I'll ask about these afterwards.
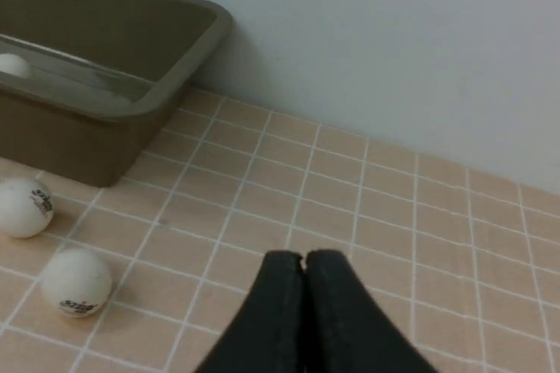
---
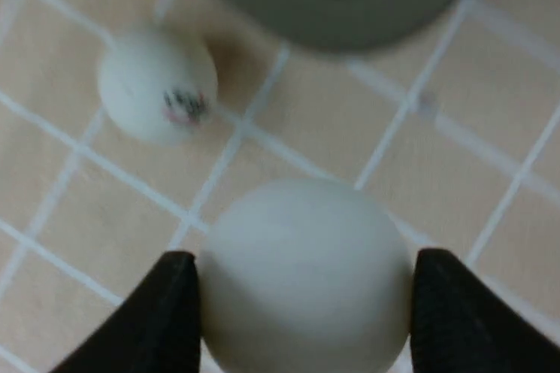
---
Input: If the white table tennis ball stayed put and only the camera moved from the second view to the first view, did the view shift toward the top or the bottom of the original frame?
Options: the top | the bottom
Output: the top
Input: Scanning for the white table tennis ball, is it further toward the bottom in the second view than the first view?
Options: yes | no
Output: no
